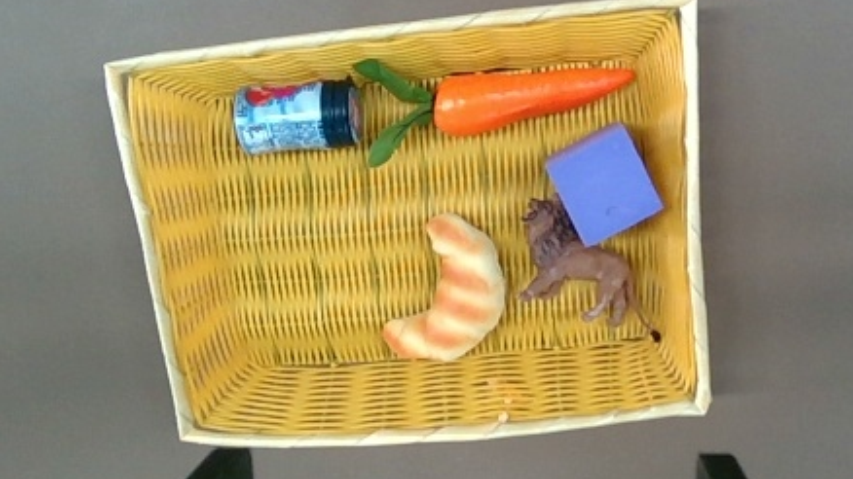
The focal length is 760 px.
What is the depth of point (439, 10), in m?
0.547
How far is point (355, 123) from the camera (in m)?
0.526
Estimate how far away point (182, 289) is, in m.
0.546
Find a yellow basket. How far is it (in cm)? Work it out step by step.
Position in the image: (415, 34)
Edge pixels: (147, 267), (698, 202)
Apparent span = √((698 - 147)² + (267 - 202)²) = 555 px
Actual span ≈ 38.4 cm
Depth = focal length · actual span / apparent span = 760 · 38.4 / 555 = 52.6 cm
